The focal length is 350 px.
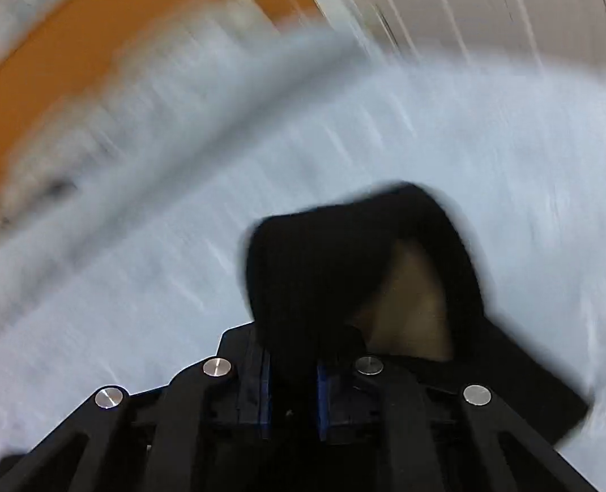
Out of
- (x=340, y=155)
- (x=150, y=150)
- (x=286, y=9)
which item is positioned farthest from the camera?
(x=286, y=9)

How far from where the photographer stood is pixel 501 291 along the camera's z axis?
220 mm

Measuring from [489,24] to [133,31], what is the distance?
1.763 m

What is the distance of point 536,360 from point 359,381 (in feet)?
0.536

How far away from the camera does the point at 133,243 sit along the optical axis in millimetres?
670

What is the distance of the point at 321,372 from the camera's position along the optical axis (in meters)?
0.085

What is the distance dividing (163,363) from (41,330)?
1.672 ft

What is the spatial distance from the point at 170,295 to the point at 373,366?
41.6 centimetres

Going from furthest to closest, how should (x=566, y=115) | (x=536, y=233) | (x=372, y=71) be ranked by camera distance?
(x=372, y=71)
(x=566, y=115)
(x=536, y=233)

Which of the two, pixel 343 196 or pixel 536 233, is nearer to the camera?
pixel 536 233

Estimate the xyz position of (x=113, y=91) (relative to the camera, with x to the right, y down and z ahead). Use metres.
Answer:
(-0.962, -0.765, 1.470)

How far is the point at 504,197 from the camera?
27.5 cm

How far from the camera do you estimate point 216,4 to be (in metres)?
1.475

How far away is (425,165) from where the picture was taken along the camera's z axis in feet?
1.212

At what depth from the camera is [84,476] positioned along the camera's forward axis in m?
0.044

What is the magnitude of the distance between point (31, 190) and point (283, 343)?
5.048ft

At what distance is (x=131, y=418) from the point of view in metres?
0.066

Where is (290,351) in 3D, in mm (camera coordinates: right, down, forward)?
(-3, 28, 89)

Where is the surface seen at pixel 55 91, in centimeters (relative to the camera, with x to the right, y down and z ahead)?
(-141.5, -84.7, 149.2)

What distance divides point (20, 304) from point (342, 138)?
1105 millimetres

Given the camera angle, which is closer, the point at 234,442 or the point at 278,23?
the point at 234,442

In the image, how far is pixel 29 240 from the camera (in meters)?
0.863

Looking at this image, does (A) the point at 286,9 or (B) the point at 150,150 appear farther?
(A) the point at 286,9
